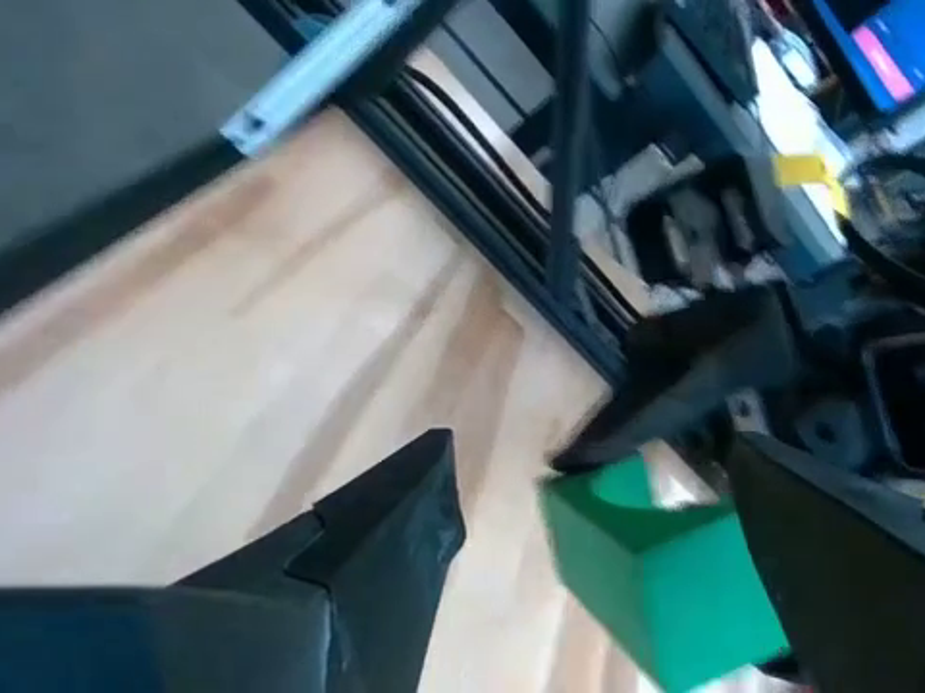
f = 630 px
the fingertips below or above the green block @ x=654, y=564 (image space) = above
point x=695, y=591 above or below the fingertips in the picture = below
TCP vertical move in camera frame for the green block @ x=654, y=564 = down
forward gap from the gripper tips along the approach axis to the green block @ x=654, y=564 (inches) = 0.3
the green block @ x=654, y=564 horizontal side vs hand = right
